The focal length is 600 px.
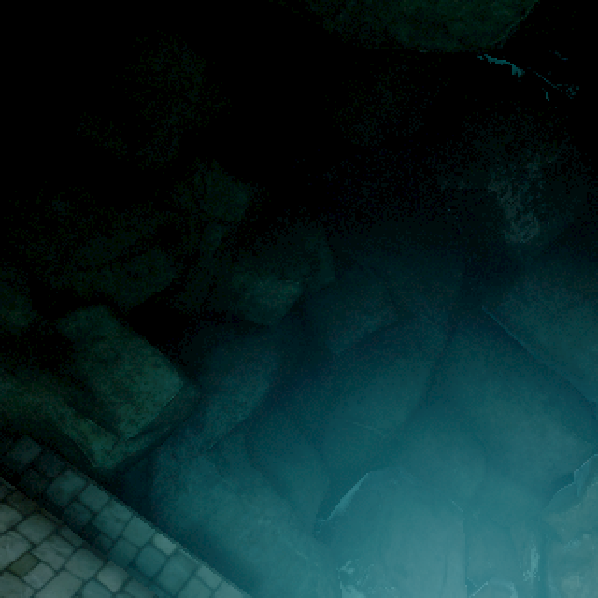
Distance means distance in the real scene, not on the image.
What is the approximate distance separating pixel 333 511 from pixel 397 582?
3.85 meters

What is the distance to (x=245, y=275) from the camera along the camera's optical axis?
9028 mm

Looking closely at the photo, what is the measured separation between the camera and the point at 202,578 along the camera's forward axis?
6.99m

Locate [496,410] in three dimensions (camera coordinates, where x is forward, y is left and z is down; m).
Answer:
(14.09, -4.86, 2.78)

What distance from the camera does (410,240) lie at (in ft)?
45.0

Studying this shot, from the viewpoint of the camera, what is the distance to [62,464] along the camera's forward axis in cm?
734

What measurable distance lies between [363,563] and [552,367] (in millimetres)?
7136

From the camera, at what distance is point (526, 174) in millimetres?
13815

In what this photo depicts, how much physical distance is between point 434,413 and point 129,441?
8.75 meters

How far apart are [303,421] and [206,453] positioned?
4192 mm

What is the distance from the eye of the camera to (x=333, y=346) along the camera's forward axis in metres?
12.5

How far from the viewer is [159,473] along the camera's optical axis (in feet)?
27.1

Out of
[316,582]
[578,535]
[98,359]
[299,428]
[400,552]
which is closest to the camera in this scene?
[98,359]

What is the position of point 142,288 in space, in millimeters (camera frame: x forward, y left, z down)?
(8278, 2053, -75)

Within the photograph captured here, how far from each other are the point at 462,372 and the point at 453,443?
1.76 m

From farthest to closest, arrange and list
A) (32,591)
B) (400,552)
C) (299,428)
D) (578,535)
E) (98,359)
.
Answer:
(578,535) > (299,428) > (400,552) > (98,359) > (32,591)

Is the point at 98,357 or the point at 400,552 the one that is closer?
the point at 98,357

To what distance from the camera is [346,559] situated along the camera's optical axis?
11.1m

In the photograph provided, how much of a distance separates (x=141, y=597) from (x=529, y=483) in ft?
35.9

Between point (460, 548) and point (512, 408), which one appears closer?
point (460, 548)

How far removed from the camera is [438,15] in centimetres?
687

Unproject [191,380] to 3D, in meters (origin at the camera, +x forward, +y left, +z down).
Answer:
(8.21, 1.43, 1.16)

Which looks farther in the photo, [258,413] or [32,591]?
[258,413]
